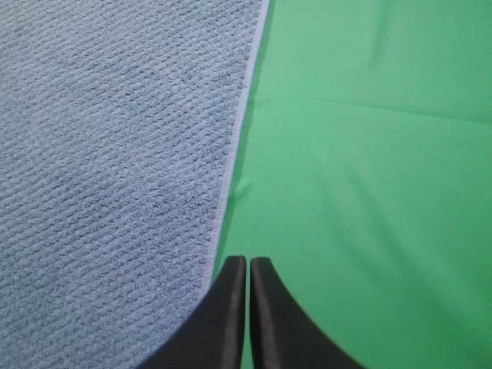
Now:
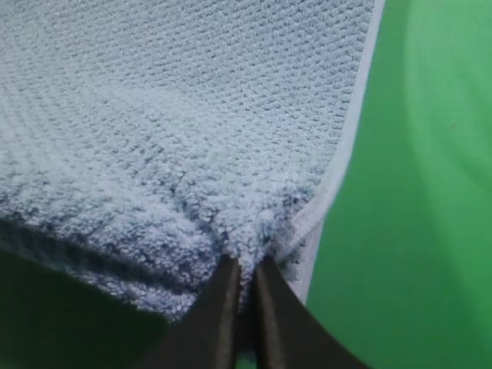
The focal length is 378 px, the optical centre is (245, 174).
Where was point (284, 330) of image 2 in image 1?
on the gripper
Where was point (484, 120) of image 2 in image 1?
[377, 227]
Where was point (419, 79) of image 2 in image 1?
[319, 193]
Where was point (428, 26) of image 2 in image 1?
[323, 148]
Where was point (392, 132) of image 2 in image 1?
[301, 241]
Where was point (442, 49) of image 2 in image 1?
[336, 167]
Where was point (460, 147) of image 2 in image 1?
[360, 252]
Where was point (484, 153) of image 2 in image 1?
[381, 257]
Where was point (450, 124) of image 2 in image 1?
[349, 231]
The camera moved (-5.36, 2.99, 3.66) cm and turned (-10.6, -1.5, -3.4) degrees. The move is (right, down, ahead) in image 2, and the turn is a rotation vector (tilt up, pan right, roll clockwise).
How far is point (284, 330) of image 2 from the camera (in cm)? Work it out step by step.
Same point in image 1: it moves with the camera, so can't triangulate
Estimated depth ~ 7.7 cm
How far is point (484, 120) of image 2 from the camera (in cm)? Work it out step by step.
Same point in image 1: (377, 227)
Lens distortion: small
With the camera's turn undone = (377, 227) rotated by (10.6, 1.5, 3.4) degrees = (385, 165)
Parallax in x = 385 - 484 = -99 px
Pixels from centre = 385 - 245 = 140 px
Depth = (focal length * move right - pixels from centre * move ahead) / parallax = (378 * (-5.36) - 140 * 3.66) / (-99) = (-2026.08 - 512.4) / (-99) = -2538.48 / (-99) = 25.6 cm
